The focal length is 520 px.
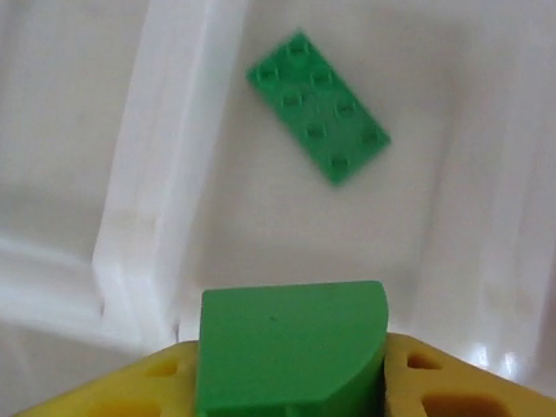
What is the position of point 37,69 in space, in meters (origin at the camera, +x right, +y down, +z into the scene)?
(-0.117, -0.068, 0.250)

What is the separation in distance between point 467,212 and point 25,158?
20.3cm

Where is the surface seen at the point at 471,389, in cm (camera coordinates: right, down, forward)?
(2.7, 2.5, 7.2)

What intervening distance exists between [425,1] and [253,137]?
3.81 inches

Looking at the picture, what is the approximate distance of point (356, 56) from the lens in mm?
237

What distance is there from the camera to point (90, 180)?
0.249 m

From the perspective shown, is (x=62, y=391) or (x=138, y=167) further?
(x=62, y=391)

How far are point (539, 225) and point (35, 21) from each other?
0.240 metres

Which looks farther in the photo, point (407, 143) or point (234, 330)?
point (407, 143)

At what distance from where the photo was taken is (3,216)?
0.250m

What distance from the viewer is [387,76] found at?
0.777 ft

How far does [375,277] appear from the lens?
24.0cm

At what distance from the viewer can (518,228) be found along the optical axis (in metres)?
0.160

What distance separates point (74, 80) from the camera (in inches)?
9.80

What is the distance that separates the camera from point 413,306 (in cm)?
23.8

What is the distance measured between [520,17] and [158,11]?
0.117 m

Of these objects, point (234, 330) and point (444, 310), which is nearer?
point (234, 330)

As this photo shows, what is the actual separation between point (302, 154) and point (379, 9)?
2.97 inches

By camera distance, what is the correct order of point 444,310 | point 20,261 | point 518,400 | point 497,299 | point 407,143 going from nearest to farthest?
point 518,400 < point 497,299 < point 444,310 < point 20,261 < point 407,143

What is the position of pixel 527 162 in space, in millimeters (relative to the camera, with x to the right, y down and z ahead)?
(78, -15, 160)

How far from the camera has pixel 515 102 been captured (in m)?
0.161

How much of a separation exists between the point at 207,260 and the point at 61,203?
76 mm

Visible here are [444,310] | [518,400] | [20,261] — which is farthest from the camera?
[20,261]
